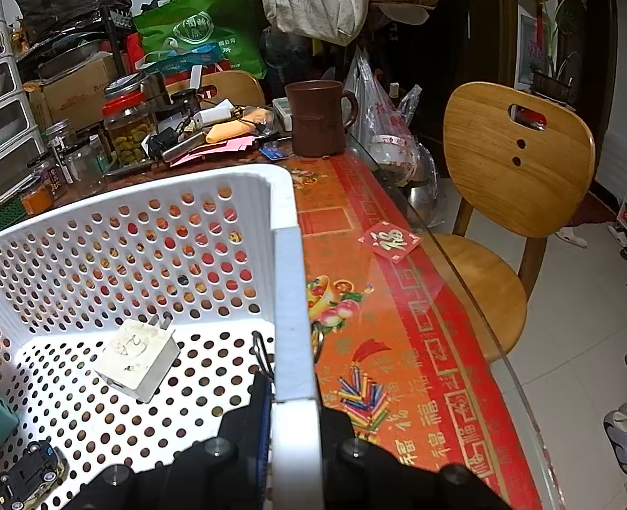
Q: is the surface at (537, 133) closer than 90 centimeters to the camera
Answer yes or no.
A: Yes
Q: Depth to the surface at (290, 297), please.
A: ~9.6 centimeters
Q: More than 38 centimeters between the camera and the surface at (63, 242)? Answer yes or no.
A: No
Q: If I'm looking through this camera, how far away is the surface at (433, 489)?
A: ~6.3 centimeters
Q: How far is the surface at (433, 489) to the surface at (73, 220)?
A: ~24.4 centimeters
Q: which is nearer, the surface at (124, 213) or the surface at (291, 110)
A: The surface at (124, 213)
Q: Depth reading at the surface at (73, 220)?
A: ~18.2 centimeters
